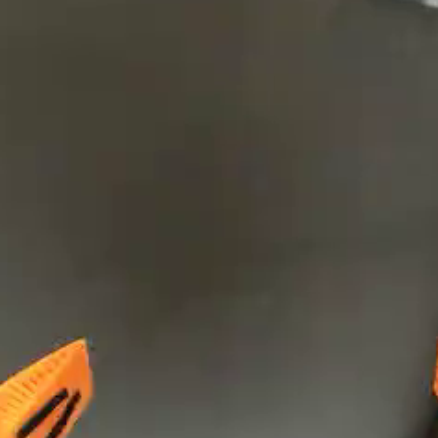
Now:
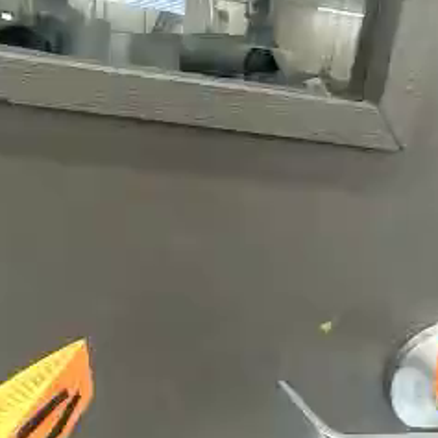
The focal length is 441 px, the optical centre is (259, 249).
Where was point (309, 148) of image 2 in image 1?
out of view
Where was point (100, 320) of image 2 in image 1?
out of view
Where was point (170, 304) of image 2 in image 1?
out of view
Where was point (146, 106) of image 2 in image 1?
out of view
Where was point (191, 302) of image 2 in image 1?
out of view
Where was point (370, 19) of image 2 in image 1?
out of view
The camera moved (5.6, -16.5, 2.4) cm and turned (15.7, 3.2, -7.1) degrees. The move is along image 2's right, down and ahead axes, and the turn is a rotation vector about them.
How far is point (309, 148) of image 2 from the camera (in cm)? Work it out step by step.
Same point in image 1: out of view, so can't triangulate
Estimated depth ≈ 23.4 cm
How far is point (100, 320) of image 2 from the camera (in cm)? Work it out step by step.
Same point in image 1: out of view, so can't triangulate
Estimated depth ≈ 26.0 cm
